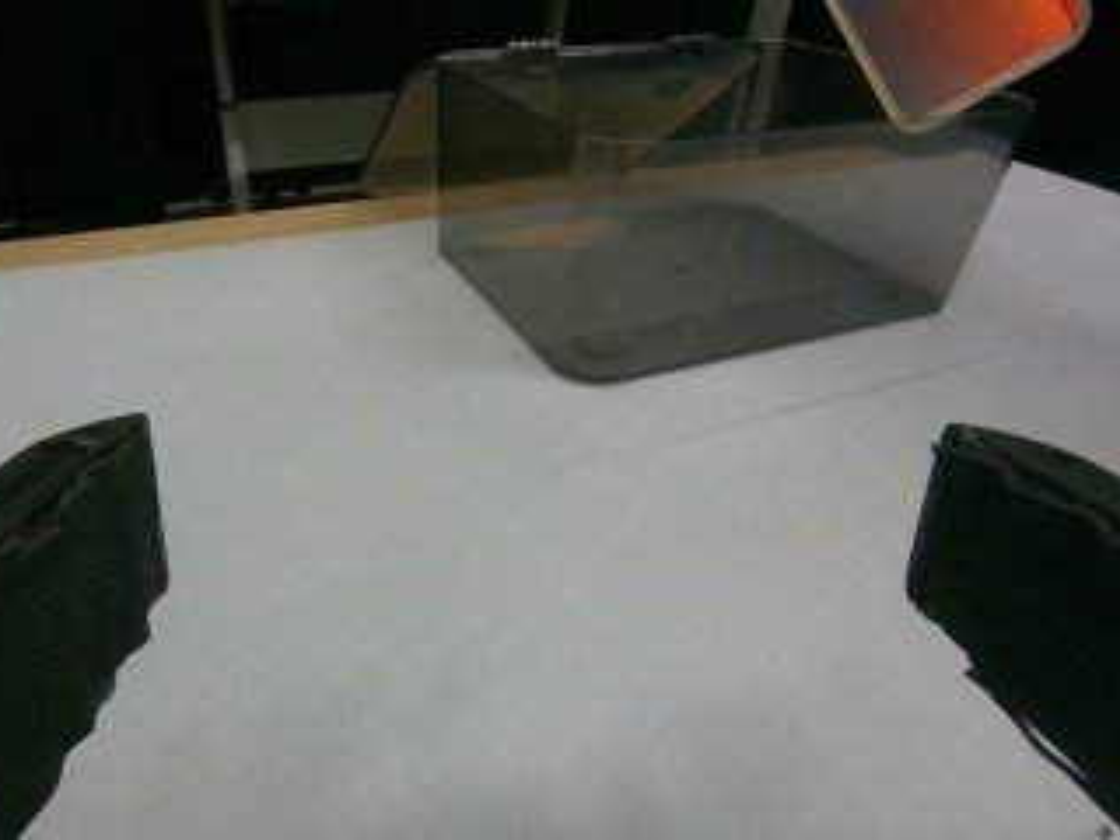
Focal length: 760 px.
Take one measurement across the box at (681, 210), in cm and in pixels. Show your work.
Physical size ≈ 25.3 cm
Endpoints: (442, 210), (985, 210)
Size in the image = 985 - 442 = 543 px
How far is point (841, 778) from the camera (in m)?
0.179
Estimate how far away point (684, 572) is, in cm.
23.2
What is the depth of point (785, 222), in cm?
30.3
